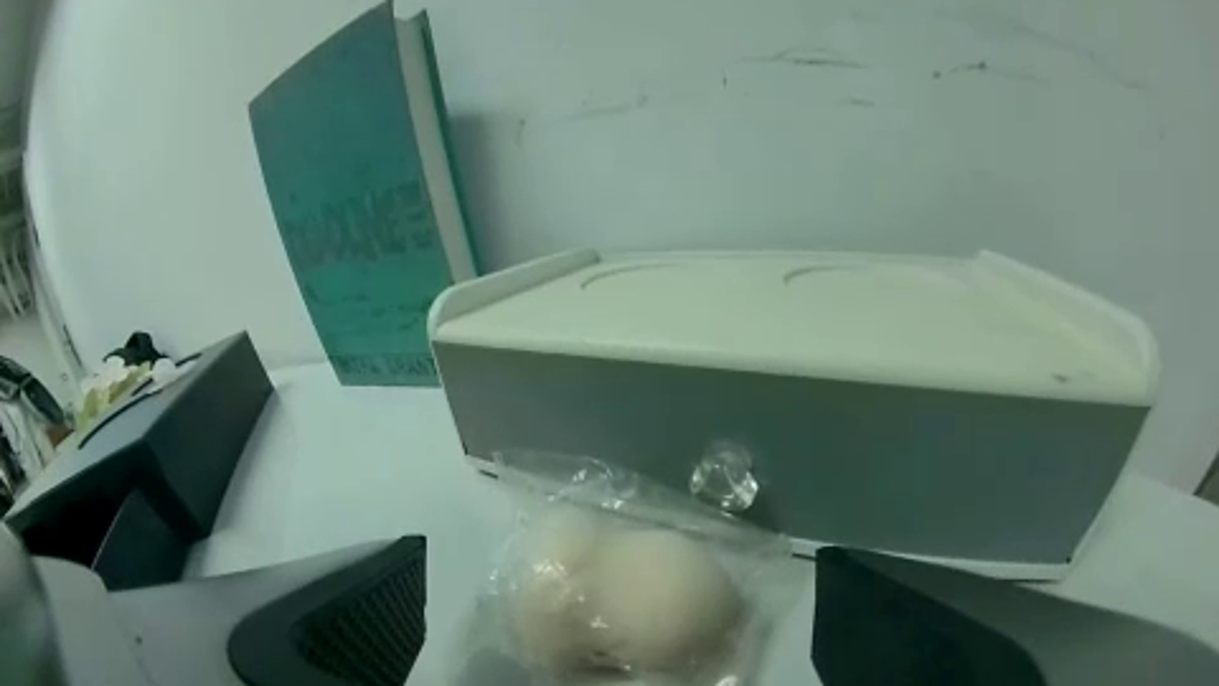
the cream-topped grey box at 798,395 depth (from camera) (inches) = 4
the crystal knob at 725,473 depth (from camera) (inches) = 4
